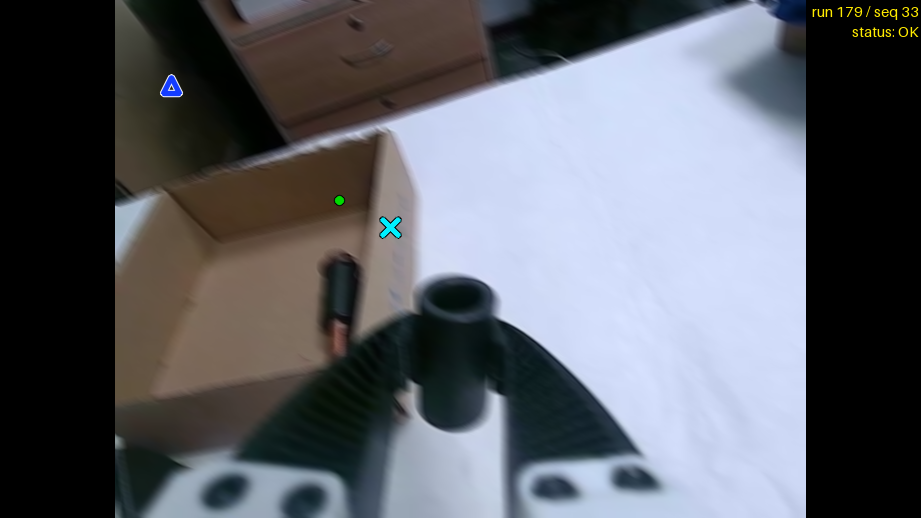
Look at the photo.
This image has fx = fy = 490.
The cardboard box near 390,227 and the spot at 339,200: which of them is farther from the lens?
The spot at 339,200.

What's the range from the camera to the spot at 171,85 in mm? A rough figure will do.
972 millimetres.

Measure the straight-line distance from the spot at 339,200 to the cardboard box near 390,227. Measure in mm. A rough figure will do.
73 millimetres.

